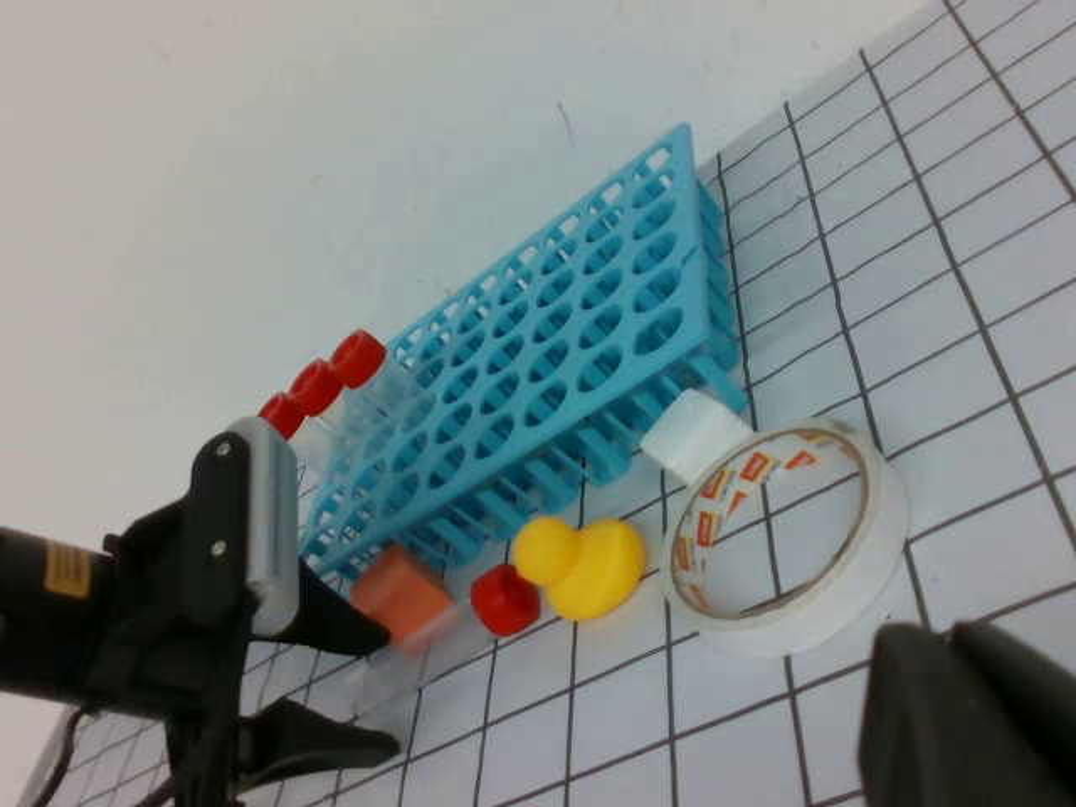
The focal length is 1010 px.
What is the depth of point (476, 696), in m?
0.43
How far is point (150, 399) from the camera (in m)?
0.79
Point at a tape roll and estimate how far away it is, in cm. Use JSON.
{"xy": [782, 626], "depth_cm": 32.5}
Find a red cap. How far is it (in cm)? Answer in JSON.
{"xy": [506, 604], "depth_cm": 42.9}
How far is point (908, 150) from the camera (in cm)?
47.1
